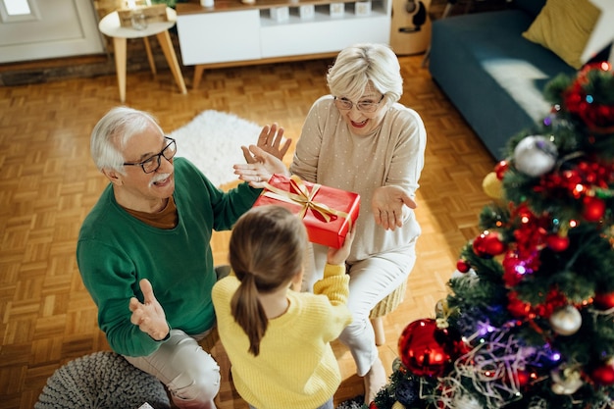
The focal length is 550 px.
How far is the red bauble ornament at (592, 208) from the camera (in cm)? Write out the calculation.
Edges: (594, 196), (594, 221)
Physical span ≈ 4.2 cm
Span in pixels = 221 − 196 = 25 px
Distance = focal length × physical span / span in pixels = 550 × 4.2 / 25 = 92.4 cm
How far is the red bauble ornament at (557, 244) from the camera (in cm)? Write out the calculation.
Edges: (546, 242), (569, 242)
Physical span ≈ 4.0 cm
Span in pixels = 569 − 546 = 23 px
Distance = focal length × physical span / span in pixels = 550 × 4.0 / 23 = 95.7 cm
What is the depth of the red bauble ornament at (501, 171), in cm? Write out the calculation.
Edges: (507, 160), (497, 178)
Physical span ≈ 4.0 cm
Span in pixels = √((507 − 497)² + (178 − 160)²) = 21 px
Distance = focal length × physical span / span in pixels = 550 × 4.0 / 21 = 104.8 cm
